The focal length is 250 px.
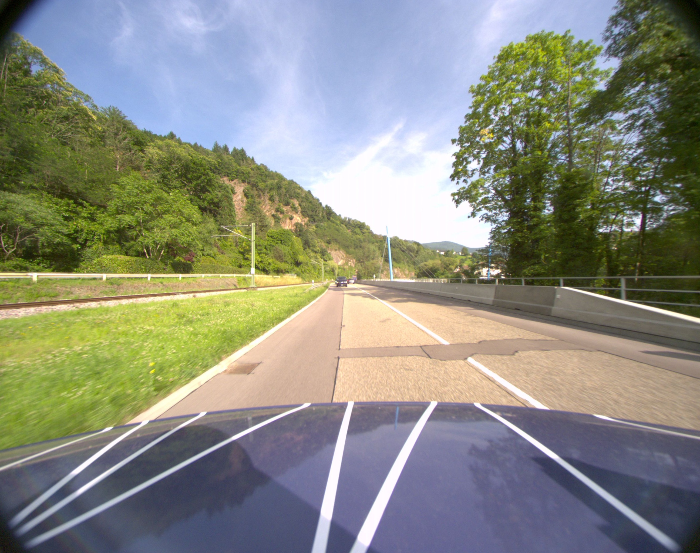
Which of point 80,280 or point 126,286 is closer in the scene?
point 80,280

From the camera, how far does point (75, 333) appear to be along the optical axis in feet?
21.5

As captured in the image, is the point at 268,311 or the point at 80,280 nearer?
the point at 268,311

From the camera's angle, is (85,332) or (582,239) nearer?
(85,332)

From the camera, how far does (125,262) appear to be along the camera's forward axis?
943 inches

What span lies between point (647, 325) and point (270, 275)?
5321 centimetres

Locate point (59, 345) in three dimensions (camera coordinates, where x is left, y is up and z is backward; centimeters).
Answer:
(658, -149, -553)

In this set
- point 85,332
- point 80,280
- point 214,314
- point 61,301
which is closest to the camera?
point 85,332

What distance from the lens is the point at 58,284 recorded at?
622 inches

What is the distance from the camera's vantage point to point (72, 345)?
555cm

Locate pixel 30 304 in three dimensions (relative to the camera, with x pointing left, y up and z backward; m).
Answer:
(17.69, -1.41, -13.56)

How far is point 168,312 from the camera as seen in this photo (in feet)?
33.2

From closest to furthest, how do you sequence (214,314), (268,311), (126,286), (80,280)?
(214,314) → (268,311) → (80,280) → (126,286)

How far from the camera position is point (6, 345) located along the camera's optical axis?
208 inches

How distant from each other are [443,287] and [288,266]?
62.7 m

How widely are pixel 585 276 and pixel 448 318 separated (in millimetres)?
7748

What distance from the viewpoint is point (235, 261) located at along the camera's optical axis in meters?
53.8

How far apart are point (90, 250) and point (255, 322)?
29002 millimetres

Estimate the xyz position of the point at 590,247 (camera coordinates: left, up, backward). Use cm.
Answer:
(-1099, 145, -1128)

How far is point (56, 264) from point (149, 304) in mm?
19572

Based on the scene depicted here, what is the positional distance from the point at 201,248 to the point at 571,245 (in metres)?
48.9

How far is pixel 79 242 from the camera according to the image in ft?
79.9

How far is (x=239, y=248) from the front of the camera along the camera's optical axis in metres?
63.1
